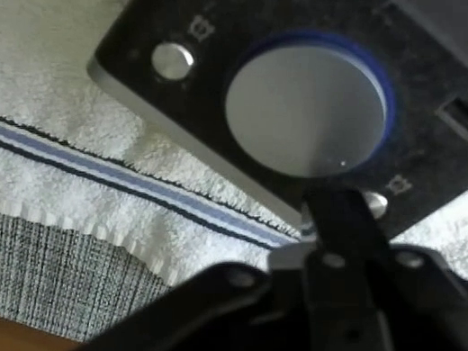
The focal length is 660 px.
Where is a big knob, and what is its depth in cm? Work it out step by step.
Location: (307, 115)
Endpoints: (224, 108), (389, 108)
Span in pixels = 389 − 224 = 165 px
Physical span ≈ 3.9 cm
Distance from the camera = focal length × physical span ÷ span in pixels = 660 × 3.9 ÷ 165 = 15.6 cm
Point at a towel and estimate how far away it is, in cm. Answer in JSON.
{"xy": [27, 35], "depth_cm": 24.2}
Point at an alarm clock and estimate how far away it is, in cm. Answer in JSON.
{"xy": [328, 20], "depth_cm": 14.7}
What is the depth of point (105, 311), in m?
0.342
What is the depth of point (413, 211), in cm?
17.5
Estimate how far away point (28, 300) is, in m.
0.346
